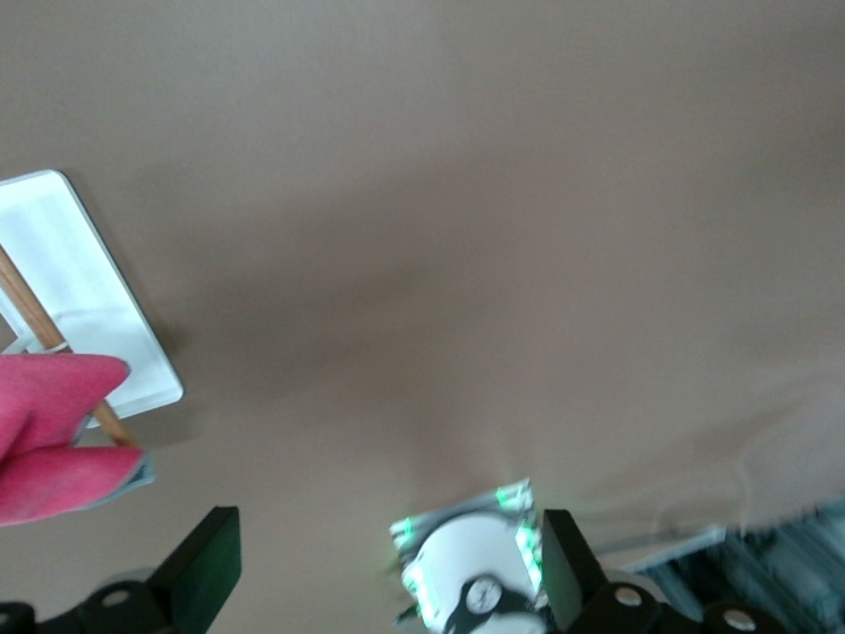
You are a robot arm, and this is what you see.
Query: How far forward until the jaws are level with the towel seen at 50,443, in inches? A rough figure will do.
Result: The axial distance from the jaws to the towel seen at 50,443 is 9 in.
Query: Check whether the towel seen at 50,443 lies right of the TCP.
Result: no
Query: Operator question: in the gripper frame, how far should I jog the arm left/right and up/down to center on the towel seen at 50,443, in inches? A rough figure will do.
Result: The sideways and vertical offset from the gripper's axis to the towel seen at 50,443 is 11 in left and 2 in down.
